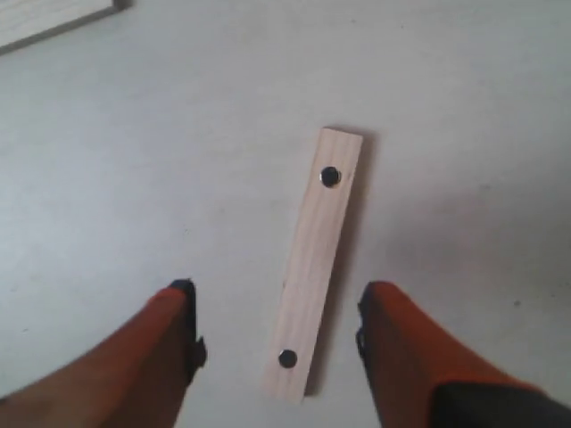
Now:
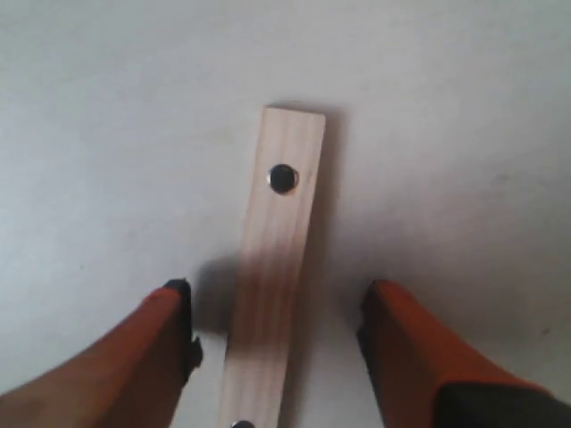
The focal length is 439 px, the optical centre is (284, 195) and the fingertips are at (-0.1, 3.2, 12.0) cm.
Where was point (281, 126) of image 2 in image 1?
[332, 141]
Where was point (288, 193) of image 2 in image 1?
[333, 187]
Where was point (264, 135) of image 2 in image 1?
[319, 146]
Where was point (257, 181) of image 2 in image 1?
[312, 177]
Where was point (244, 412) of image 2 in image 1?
[290, 342]
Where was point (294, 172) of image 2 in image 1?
[339, 173]
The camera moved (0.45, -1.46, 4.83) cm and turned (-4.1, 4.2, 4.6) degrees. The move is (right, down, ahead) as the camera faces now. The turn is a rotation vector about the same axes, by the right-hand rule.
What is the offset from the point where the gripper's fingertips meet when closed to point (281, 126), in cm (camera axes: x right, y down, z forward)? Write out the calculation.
In image 1: (332, 141)
Lens distortion: small
Without the rotation = (332, 141) rotated by (4.1, -4.2, -4.6) degrees = (294, 107)
Disparity in y = 107 - 126 = -19 px
Pixels from centre = 107 - 195 = -88 px
Depth = (focal length · move down - pixels from centre · move ahead) / disparity = (439 · (-1.46) - (-88) · 4.83) / (-19) = (-640.94 - (-425.04)) / (-19) = -215.9 / (-19) = 11.4 cm
Right of the camera = (x - centre x) · depth / focal length = (281 - 284) · 11.4 / 439 = -0.1 cm
Down from the camera = (y - centre y) · depth / focal length = (126 - 195) · 11.4 / 439 = -1.8 cm
Offset = (right, down, depth) - fingertips = (-0.1, -1.8, 11.4) - (-0.1, 3.2, 12.0) = (0.0, -5.0, -0.6) cm
Would the fingertips close on that exact spot? no
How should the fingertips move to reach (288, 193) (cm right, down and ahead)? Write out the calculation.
In image 1: (333, 187)
Lens distortion: small
Without the rotation = (333, 187) rotated by (4.1, -4.2, -4.6) degrees = (299, 153)
Disparity in y = 153 - 193 = -40 px
Pixels from centre = 153 - 195 = -42 px
Depth = (focal length · move down - pixels from centre · move ahead) / disparity = (439 · (-1.46) - (-42) · 4.83) / (-40) = (-640.94 - (-202.86)) / (-40) = -438.08 / (-40) = 11.0 cm
Right of the camera = (x - centre x) · depth / focal length = (288 - 284) · 11.0 / 439 = 0.1 cm
Down from the camera = (y - centre y) · depth / focal length = (193 - 195) · 11.0 / 439 = -0.1 cm
Offset = (right, down, depth) - fingertips = (0.1, -0.1, 11.0) - (-0.1, 3.2, 12.0) = (0.2, -3.3, -1.0) cm
Would the fingertips close on that exact spot? no
